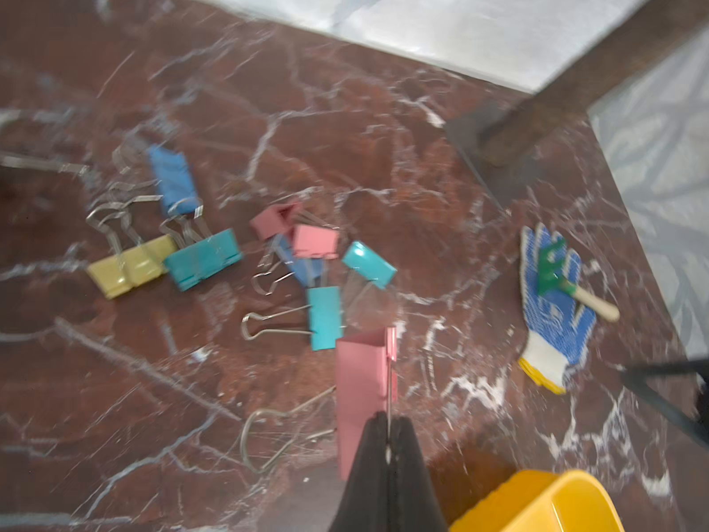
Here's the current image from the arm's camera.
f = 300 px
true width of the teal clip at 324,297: 0.028 meters
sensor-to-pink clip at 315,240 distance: 0.272 meters
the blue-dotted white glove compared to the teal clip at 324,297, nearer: The teal clip
